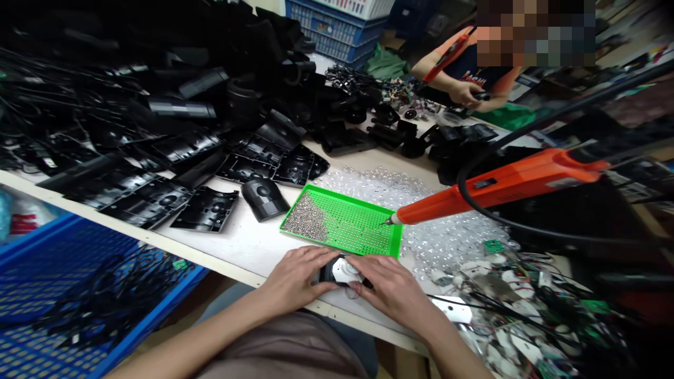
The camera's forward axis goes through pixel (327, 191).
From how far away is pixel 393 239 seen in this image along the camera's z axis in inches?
14.61

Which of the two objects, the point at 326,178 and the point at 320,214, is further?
the point at 326,178

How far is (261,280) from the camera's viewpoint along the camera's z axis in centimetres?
28.3

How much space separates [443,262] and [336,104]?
64.7 cm

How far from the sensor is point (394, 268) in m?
0.26

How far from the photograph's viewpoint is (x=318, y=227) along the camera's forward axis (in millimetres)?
350

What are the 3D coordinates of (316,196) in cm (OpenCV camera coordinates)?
(-2.7, 1.5, 39.5)

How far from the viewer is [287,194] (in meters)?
0.40

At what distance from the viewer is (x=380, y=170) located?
0.51 metres

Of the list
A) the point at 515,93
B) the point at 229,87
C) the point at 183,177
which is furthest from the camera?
the point at 515,93

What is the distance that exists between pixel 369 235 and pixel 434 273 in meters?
0.17

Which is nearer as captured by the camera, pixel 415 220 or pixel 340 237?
pixel 415 220

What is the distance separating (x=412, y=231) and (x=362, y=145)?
0.34 metres

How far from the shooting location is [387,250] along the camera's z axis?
1.188 feet

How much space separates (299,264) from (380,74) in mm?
2359

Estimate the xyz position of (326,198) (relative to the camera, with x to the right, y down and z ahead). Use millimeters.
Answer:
(-1, 20, 400)

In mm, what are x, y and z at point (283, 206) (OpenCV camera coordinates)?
(-92, 42, 350)

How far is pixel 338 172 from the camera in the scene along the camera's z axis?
45.0 cm

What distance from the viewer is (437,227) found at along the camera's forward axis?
387 mm

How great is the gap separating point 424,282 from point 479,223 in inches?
8.96

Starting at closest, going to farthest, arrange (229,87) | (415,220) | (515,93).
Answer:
(415,220)
(229,87)
(515,93)

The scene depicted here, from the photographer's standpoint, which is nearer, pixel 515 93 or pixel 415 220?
pixel 415 220

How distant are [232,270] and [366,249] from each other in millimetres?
254
